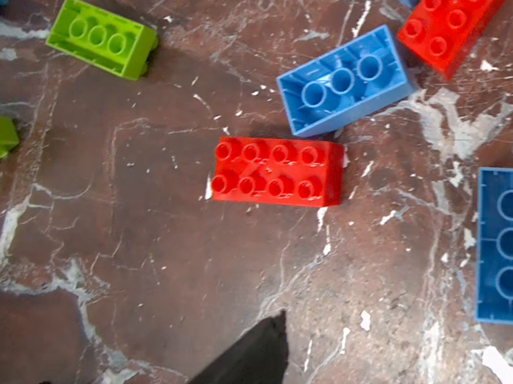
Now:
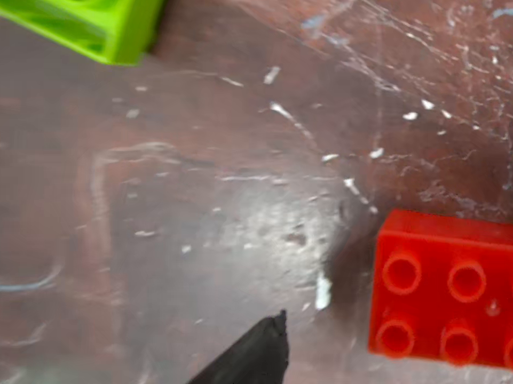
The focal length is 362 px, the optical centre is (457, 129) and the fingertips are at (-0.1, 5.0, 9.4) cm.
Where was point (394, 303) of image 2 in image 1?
[219, 166]
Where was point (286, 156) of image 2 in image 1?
[198, 118]
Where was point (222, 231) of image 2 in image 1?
[165, 160]
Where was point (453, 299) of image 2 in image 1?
[244, 161]
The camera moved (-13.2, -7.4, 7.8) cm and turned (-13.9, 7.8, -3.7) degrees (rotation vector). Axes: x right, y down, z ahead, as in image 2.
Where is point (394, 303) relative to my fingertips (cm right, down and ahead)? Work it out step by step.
In image 1: (219, 166)
Lens distortion: small
With the camera's turn undone = (219, 166) rotated by (13.9, -7.8, 3.7) degrees = (139, 58)
Parallax in x = 139 − 394 = -255 px
Pixels from centre = 139 − 457 = -318 px
Depth = (focal length × move right − pixels from centre × move ahead) ÷ parallax = (362 × (-13.2) − (-318) × 7.8) ÷ (-255) = (-4778.4 − (-2480.4)) ÷ (-255) = -2298 ÷ (-255) = 9.0 cm
Right of the camera ≈ -1.6 cm
Down from the camera ≈ 4.1 cm
From the fingertips = (right, down, depth) − fingertips = (-1.6, 4.1, 9.0) − (-0.1, 5.0, 9.4) = (-1.5, -0.9, -0.4) cm
Is that point where the fingertips would close? maybe
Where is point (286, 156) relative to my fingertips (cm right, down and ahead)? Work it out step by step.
In image 1: (198, 118)
Lens distortion: small
With the camera's turn undone = (198, 118) rotated by (13.9, -7.8, 3.7) degrees = (104, -1)
Parallax in x = 104 − 286 = -182 px
Pixels from centre = 104 − 457 = -353 px
Depth = (focal length × move right − pixels from centre × move ahead) ÷ parallax = (362 × (-13.2) − (-353) × 7.8) ÷ (-182) = (-4778.4 − (-2753.4)) ÷ (-182) = -2025 ÷ (-182) = 11.1 cm
Right of the camera = (x − centre x) × depth ÷ focal length = (286 − 457) × 11.1 ÷ 362 = -5.2 cm
Down from the camera = (y − centre y) × depth ÷ focal length = (156 − 129) × 11.1 ÷ 362 = 0.8 cm
From the fingertips = (right, down, depth) − fingertips = (-5.2, 0.8, 11.1) − (-0.1, 5.0, 9.4) = (-5.1, -4.2, 1.7) cm
Is that point where the fingertips would close? no
